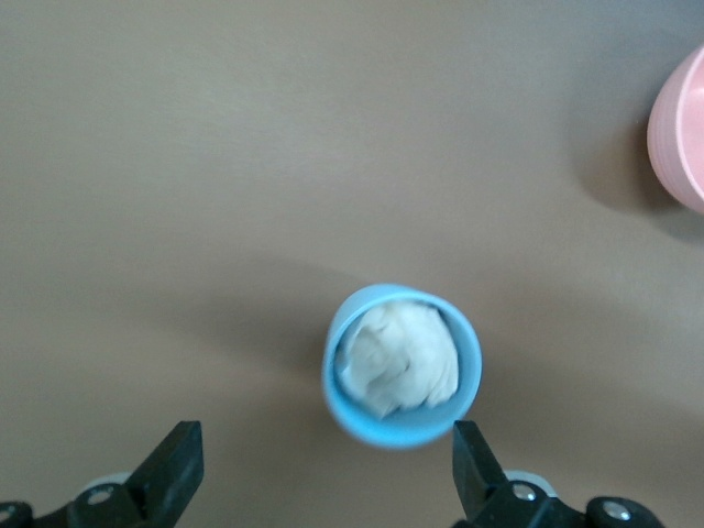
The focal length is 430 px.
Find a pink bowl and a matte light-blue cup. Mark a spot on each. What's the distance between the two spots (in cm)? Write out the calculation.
Pink bowl: at (675, 125), depth ≈ 25.9 cm
Matte light-blue cup: at (404, 429), depth ≈ 22.8 cm
Offset across the image ≈ 24.3 cm
Depth offset = 25.9 - 22.8 = 3.1 cm
Total distance = sqrt(offset across the image^2 + depth offset^2) = sqrt(24.3^2 + 3.1^2) = 24.5 cm
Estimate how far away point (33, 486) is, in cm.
30.2
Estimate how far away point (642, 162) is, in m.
0.32
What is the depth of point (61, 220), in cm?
28.5
